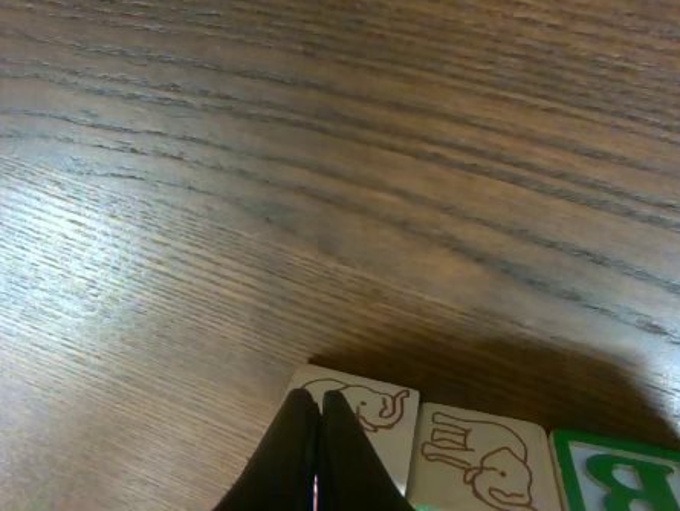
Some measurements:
1. Could you tell me how far to the left or right the elephant-topped block at x=482, y=459 is from the fingers (m)?
Roughly 0.036 m to the right for the elephant-topped block at x=482, y=459.
2. Looking at this frame, how far are the fingertips from the green-bordered cube at x=618, y=475 (m)?
Distance is 0.065 m.
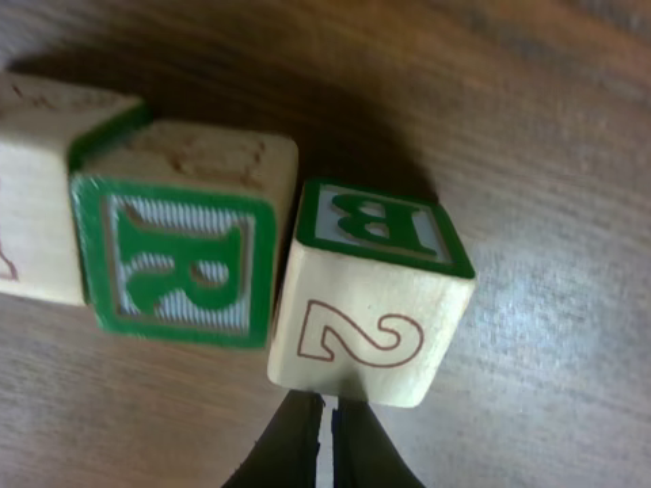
3. Could you tell me how far to the left or right the green-bordered cube at x=183, y=195 is from the fingers (m)?
Roughly 0.019 m to the left for the green-bordered cube at x=183, y=195.
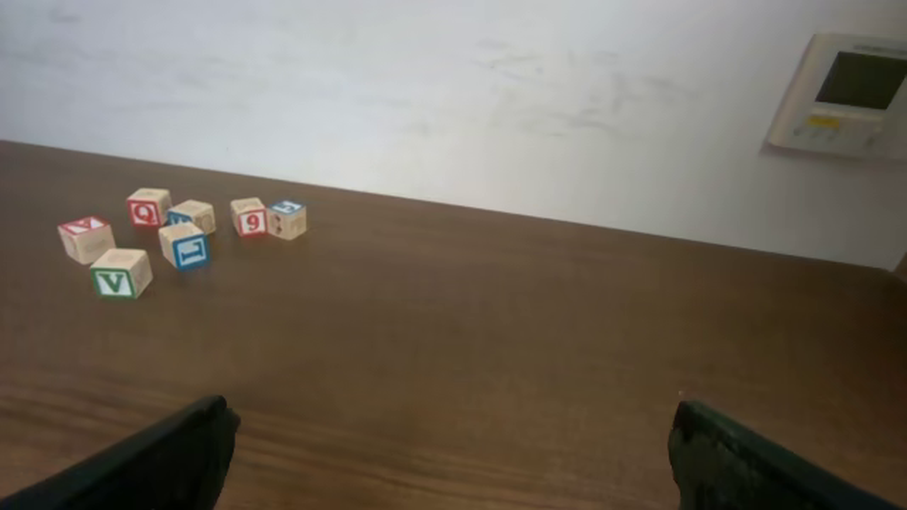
4. Could you tell me how far to the left or right the green-bordered cube at x=121, y=269 is from the fingers (m)?
Roughly 0.267 m to the left for the green-bordered cube at x=121, y=269.
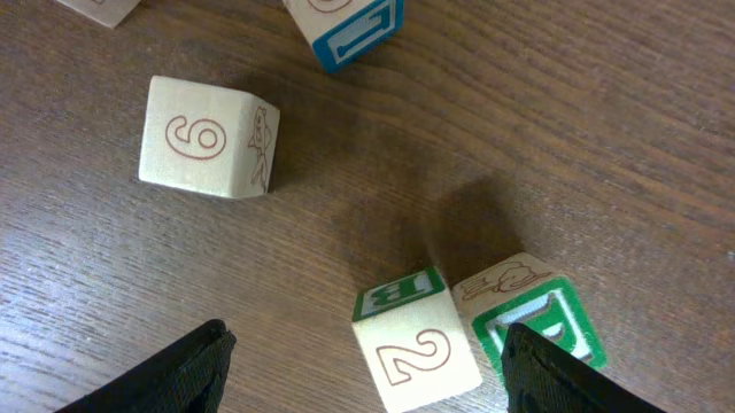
5. Could you tell me how far to the left or right the green-bordered cube at x=407, y=325 is from the fingers (m)?
Roughly 0.012 m to the right for the green-bordered cube at x=407, y=325.
